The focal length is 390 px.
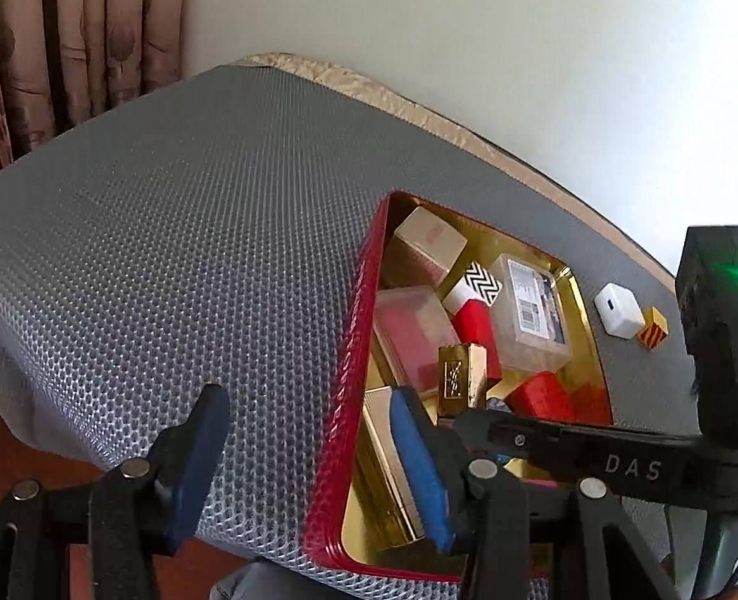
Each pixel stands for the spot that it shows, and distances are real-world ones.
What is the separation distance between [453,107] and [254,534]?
2.012ft

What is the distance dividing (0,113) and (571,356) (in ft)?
2.626

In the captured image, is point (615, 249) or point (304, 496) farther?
point (615, 249)

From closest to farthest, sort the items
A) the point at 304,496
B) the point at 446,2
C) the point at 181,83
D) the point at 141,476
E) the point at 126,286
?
the point at 141,476 < the point at 304,496 < the point at 126,286 < the point at 181,83 < the point at 446,2

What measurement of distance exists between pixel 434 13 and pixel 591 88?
0.260 m

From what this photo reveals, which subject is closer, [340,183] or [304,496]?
[304,496]

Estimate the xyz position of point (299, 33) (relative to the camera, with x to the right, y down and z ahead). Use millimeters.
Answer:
(-103, -460, 552)

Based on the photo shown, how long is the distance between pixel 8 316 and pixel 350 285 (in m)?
0.236

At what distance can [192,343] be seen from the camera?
202 mm

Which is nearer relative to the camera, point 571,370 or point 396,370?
point 396,370

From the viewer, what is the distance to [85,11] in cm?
38.2

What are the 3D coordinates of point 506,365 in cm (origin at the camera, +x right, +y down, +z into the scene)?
(10.0, 4.7, 26.8)

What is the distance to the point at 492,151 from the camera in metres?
0.529

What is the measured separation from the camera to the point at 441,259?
0.252m

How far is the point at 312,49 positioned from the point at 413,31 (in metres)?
0.182

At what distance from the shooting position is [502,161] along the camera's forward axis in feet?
1.713

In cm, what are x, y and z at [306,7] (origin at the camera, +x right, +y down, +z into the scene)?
(-8.6, -49.0, 51.4)

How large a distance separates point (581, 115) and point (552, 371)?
17.26 inches

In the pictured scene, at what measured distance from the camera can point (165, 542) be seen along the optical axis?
0.057 meters

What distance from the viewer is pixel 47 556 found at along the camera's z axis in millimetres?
42

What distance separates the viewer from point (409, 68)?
1.777ft

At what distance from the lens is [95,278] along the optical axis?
0.659 feet

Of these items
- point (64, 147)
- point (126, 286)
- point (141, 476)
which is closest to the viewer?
point (141, 476)
